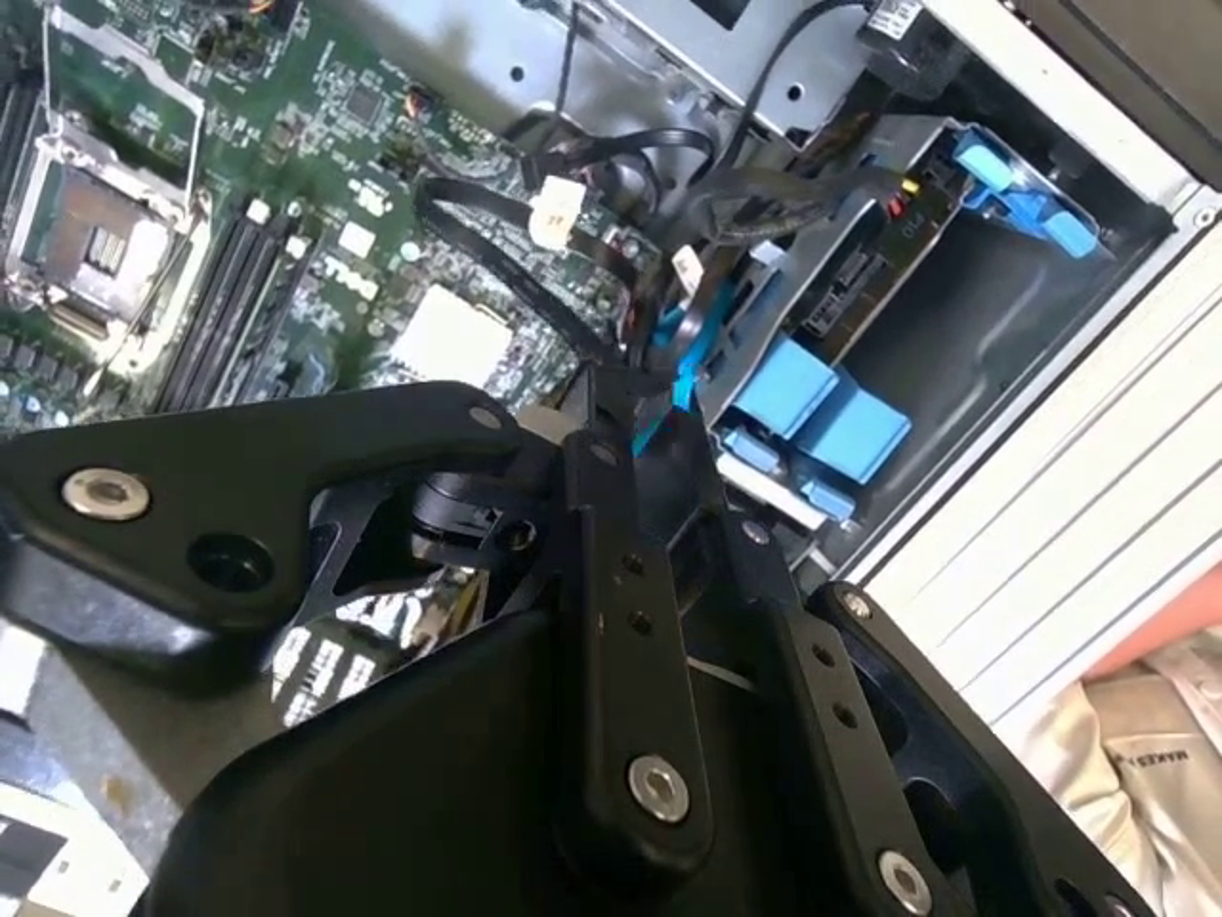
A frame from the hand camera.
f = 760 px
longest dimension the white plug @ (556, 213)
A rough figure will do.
Approximately 23mm

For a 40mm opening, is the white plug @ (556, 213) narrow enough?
Yes

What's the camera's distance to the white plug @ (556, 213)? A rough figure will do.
Approximately 238mm

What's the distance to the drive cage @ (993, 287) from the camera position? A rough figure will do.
Approximately 269mm

